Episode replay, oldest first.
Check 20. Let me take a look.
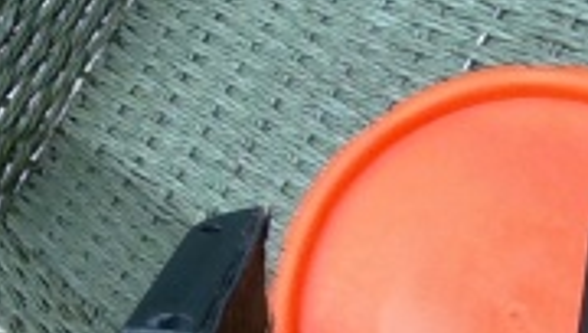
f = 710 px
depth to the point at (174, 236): 30.3 cm
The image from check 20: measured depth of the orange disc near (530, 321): 19.5 cm
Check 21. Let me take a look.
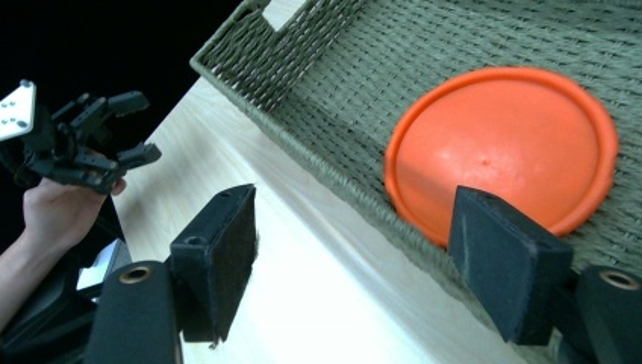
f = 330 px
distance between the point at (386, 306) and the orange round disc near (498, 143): 14.8 cm
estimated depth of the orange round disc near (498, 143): 24.1 cm
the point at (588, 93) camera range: 21.7 cm
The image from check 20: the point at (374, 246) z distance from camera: 22.5 cm
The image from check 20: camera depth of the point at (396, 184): 22.8 cm
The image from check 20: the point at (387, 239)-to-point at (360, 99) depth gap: 5.0 cm
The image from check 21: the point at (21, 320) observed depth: 42.4 cm
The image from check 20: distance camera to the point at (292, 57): 30.1 cm
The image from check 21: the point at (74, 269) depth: 45.9 cm
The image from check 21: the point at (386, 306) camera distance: 25.0 cm
